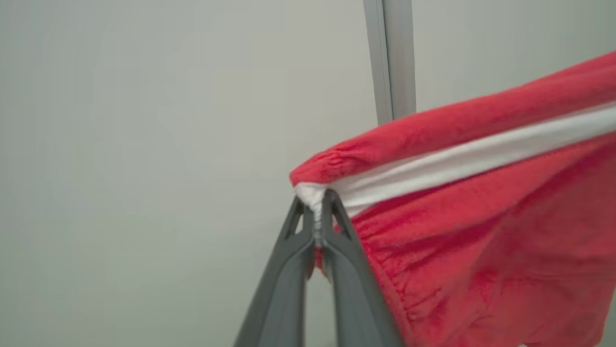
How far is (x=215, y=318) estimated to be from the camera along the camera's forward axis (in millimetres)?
504

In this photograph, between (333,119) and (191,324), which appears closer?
(333,119)

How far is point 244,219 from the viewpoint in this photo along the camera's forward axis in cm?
44.7

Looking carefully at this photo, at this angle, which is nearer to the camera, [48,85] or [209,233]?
[48,85]

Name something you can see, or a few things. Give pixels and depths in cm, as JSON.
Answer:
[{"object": "wall", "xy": [128, 130], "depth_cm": 34.9}]

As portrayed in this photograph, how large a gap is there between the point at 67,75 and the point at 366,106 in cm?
38.3

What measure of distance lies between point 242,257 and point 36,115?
1.060ft

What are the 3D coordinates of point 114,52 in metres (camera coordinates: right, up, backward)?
(-0.215, 0.135, -0.315)

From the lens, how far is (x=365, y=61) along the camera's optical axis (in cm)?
41.6

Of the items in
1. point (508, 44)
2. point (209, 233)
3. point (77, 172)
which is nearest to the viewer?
point (77, 172)

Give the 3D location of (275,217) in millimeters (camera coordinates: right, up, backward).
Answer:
(-53, -73, -466)

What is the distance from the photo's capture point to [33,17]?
280 millimetres

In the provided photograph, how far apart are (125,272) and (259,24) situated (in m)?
0.40

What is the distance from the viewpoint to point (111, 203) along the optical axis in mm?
373

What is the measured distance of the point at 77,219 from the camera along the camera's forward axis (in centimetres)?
36.6

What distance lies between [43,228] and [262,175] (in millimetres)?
285

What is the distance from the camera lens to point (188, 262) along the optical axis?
0.44 meters

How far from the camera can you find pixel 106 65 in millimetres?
317
